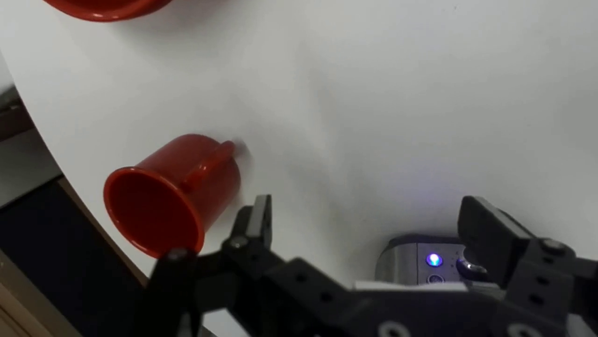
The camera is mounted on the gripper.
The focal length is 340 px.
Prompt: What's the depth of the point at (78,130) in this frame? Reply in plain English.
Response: I'd say 0.372 m.

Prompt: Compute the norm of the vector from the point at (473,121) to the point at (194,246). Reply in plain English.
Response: It comes to 0.229 m.

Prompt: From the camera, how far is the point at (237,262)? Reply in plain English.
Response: Estimated at 0.106 m.

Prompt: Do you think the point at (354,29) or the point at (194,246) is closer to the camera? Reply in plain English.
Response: Pretty sure it's the point at (354,29).

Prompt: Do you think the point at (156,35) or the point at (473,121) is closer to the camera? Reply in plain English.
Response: The point at (473,121), by the look of it.

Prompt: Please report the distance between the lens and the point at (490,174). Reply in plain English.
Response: About 0.251 m from the camera.

